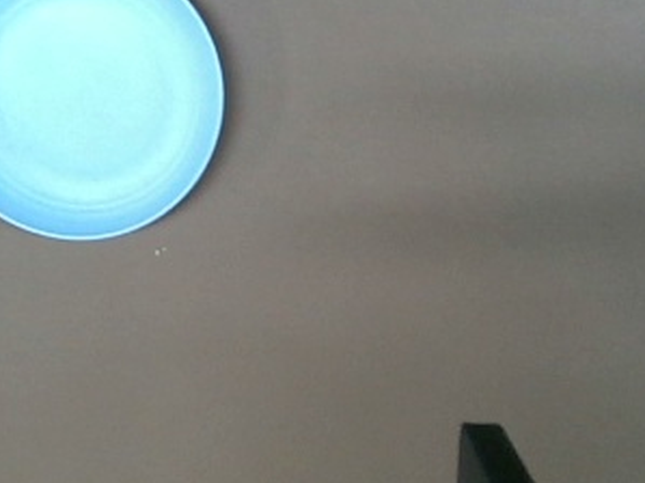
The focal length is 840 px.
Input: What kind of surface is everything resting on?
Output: It's a plain, smooth-looking brownish-grey surface.
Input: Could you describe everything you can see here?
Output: A light blue round plate sits partly out of view in the upper left, on a plain brownish-grey surface. A couple of tiny pale specks lie near the plate's edge. A dark, angular shape pokes in at the bottom right, probably part of the gripper.
Input: Need depth of the blue plate near column 74, row 89 from the camera. Reply in plain English.
Output: Depth: 55.5 centimeters.
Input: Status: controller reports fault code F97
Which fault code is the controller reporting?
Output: Fault code F97.
Input: Point column 449, row 63 is how far from the camera? Reply in plain English.
Output: Roughly 57.4 centimeters from the viewpoint.
Input: What is the true 3D distance from the blue plate near column 74, row 89 to point column 50, row 421? Reply in plain English.
Output: approx 25.2 centimeters
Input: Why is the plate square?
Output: It isn't; the plate is round.
